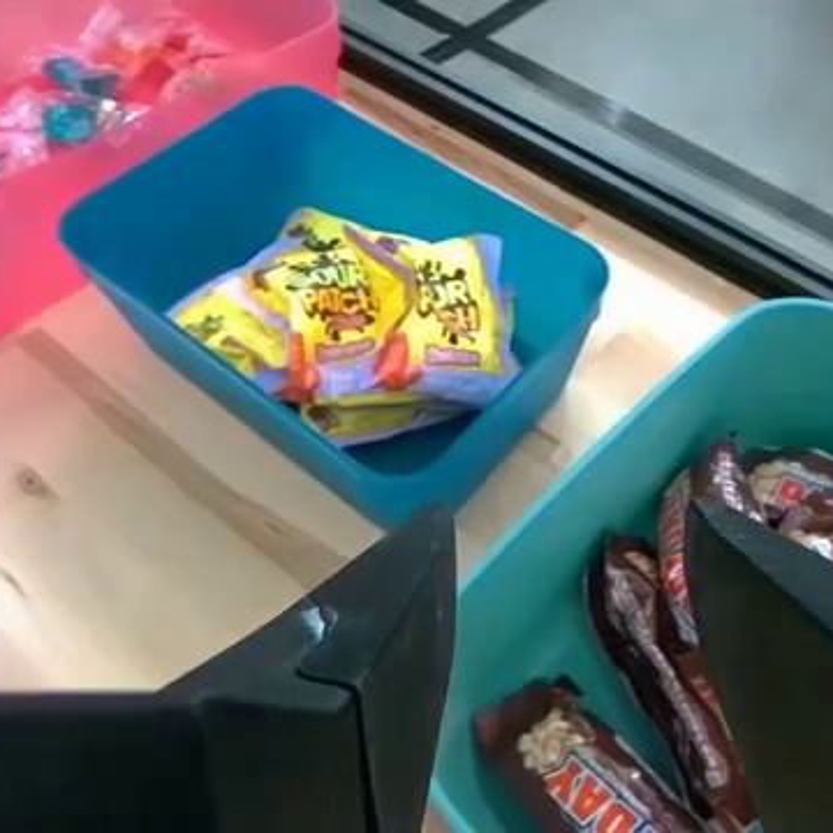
> need to line the fingers up with the teal bin at (783,380), which way, left or right?
My answer: right.
> Compute the lateral displacement of the blue plastic bin at (181,218) from the center of the fingertips.
From here, 158 mm to the left.
> How far is it, along the gripper's heading, from the fingertips to the blue plastic bin at (181,218)?
The blue plastic bin at (181,218): 240 mm.
> How far forward is the teal bin at (783,380), measured from the fingertips along where the gripper points?
Estimated 170 mm.
